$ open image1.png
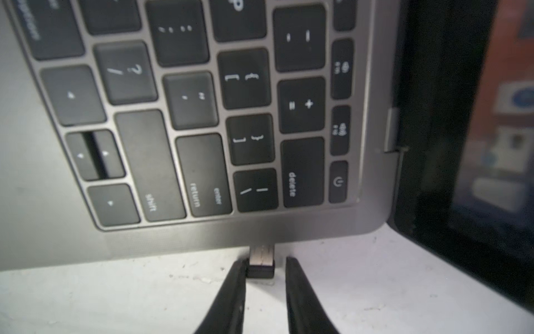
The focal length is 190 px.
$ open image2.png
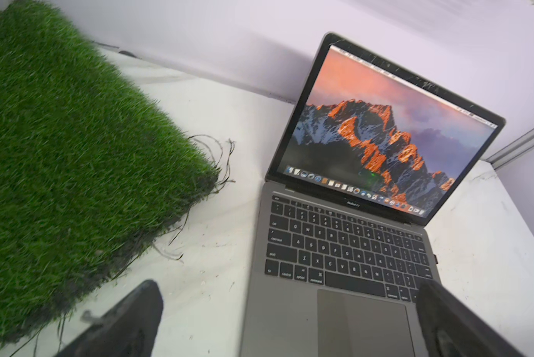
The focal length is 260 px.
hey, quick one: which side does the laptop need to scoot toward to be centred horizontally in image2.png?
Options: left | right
left
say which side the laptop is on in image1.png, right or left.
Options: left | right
left
